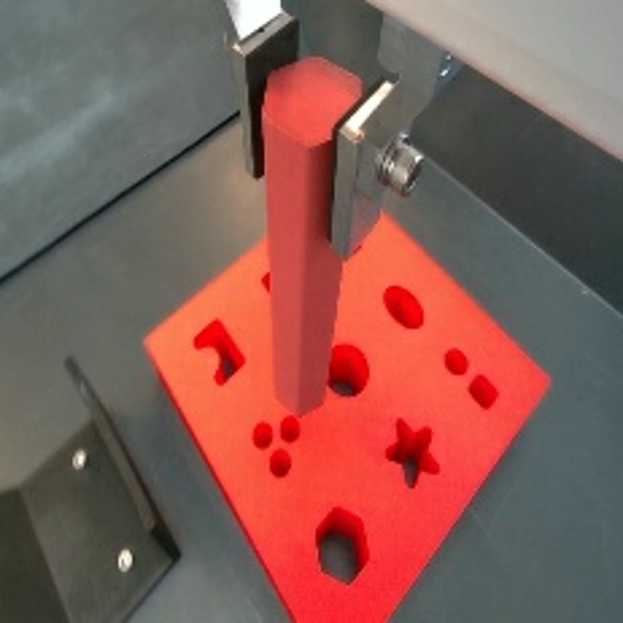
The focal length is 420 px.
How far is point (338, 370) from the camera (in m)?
0.359
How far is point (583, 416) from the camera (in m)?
0.358
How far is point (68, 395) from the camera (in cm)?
37.3
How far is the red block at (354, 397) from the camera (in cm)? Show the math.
Real span ≈ 22.4 cm
Opposite edges: (234, 508), (464, 297)
Span in pixels = √((464 - 234)² + (508 - 297)²) = 312 px
Distance = focal length · real span / span in pixels = 420 · 22.4 / 312 = 30.2 cm
